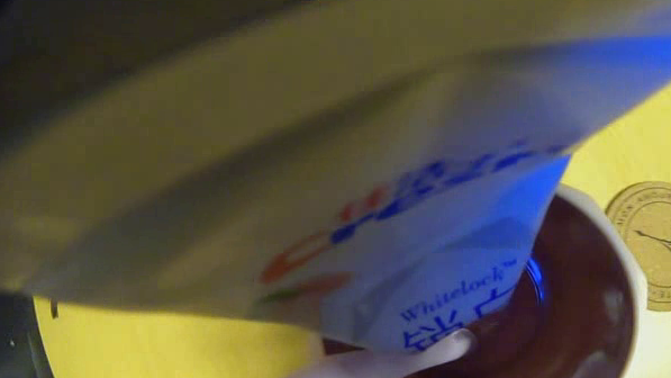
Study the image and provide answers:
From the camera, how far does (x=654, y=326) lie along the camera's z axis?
145 mm

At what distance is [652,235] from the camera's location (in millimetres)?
166

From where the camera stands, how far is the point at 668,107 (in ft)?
0.624

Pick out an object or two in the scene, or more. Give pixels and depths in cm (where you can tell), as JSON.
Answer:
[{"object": "toothpaste", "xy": [373, 194]}, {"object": "round coaster", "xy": [663, 245], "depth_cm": 16.1}, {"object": "cup", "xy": [520, 361]}]

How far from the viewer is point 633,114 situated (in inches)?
7.82

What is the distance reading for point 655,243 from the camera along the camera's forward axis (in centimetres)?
16.3

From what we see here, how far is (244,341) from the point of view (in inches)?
9.48

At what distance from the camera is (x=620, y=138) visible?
0.196 meters
